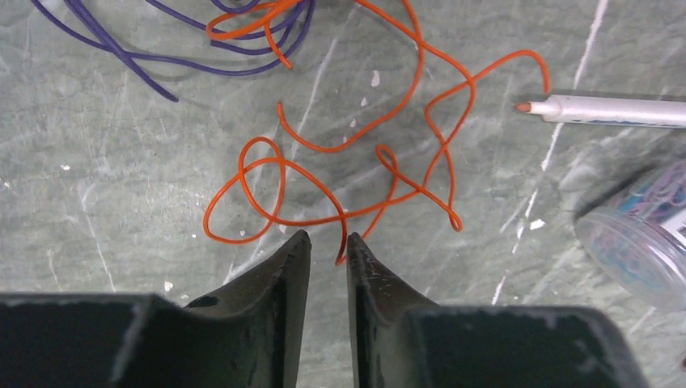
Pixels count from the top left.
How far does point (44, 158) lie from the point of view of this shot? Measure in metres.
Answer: Around 0.144 m.
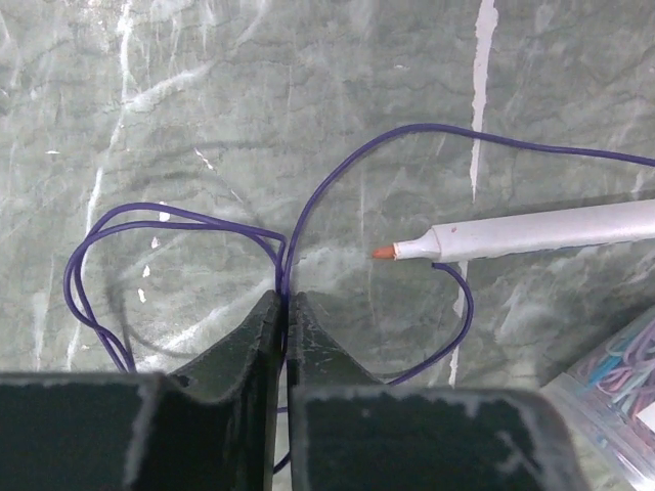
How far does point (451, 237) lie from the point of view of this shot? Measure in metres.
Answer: Around 0.141 m.
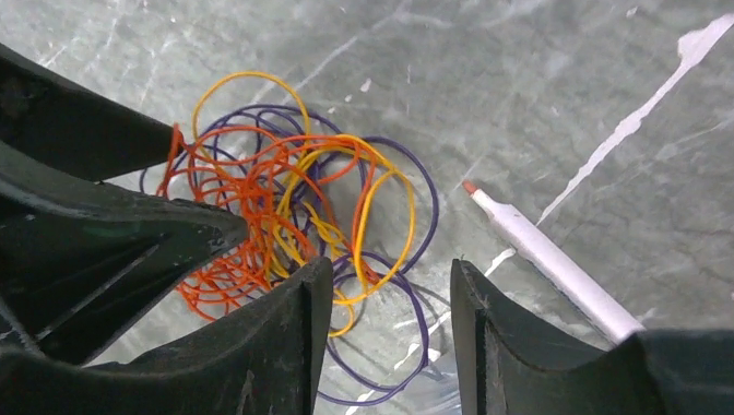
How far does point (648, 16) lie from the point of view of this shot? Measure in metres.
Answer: Around 0.166 m.
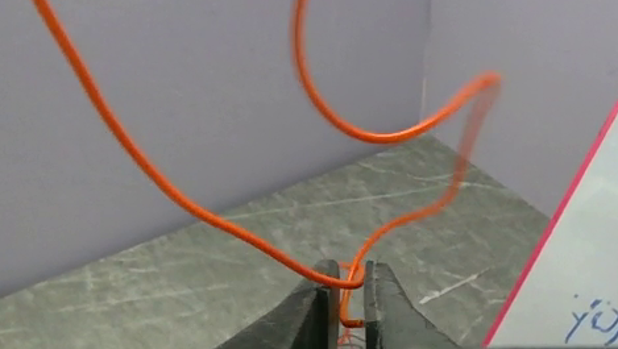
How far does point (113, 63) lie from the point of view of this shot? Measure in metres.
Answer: Around 0.654 m.
